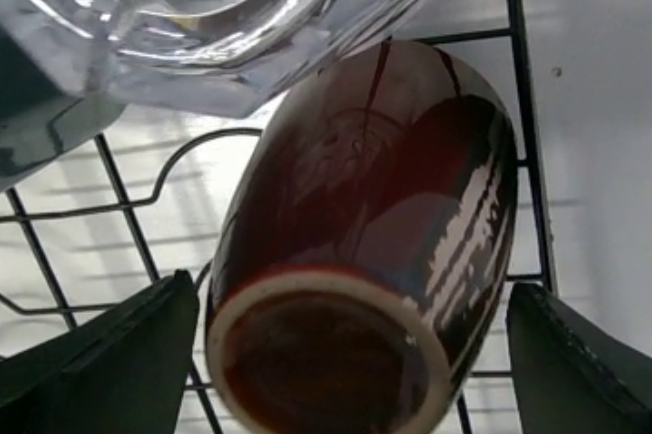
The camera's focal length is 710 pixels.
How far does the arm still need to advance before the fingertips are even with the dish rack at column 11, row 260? 7.1 cm forward.
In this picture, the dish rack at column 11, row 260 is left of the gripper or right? Left, no doubt.
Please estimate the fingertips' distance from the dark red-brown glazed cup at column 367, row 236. About 3.7 cm straight-line.
